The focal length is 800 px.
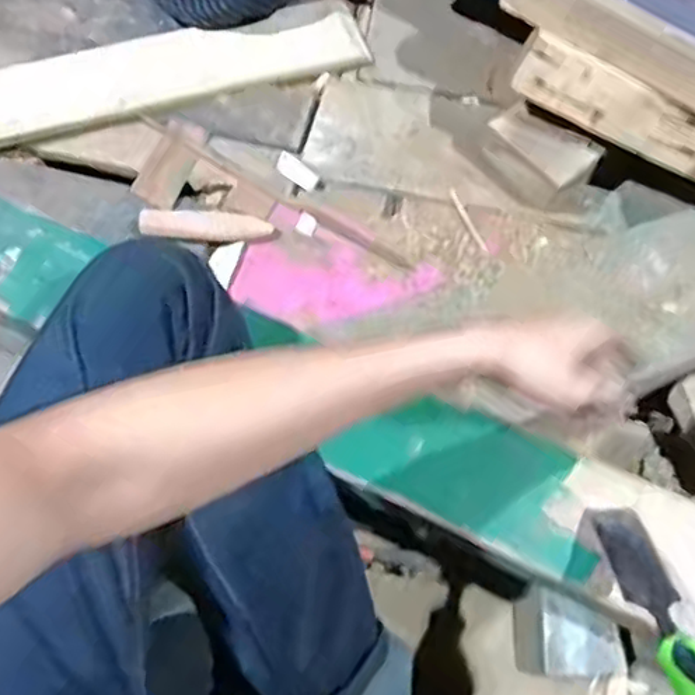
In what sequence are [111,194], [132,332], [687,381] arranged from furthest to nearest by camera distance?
[111,194], [687,381], [132,332]

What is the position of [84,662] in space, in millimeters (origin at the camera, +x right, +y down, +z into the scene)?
(-159, 184, 509)

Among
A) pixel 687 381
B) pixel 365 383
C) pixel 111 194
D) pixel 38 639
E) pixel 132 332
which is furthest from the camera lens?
pixel 111 194

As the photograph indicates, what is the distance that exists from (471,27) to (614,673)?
76.8cm

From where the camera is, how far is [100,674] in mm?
510

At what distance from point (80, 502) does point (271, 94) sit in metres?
0.720

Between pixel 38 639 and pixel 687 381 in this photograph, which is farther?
pixel 687 381

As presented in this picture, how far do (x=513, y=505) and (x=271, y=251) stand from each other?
40.7cm

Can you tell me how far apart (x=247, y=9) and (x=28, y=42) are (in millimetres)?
303

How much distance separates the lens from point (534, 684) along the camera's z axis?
77.5 centimetres

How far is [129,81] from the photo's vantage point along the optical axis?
37.35 inches

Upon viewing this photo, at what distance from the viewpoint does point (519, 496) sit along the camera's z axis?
66.2cm

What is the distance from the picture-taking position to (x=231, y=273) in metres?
0.886

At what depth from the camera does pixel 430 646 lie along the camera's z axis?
29.06 inches

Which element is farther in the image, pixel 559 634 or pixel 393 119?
pixel 393 119

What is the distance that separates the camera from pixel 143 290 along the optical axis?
0.571 metres

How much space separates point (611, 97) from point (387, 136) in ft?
0.892

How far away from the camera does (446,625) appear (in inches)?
29.14

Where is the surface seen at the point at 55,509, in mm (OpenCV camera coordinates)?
(-126, 67, 353)

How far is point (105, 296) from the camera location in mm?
572

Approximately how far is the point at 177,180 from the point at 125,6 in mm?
312

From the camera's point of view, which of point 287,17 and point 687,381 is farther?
point 287,17

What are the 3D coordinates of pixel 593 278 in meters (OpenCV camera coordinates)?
(0.247, -0.075, 0.806)
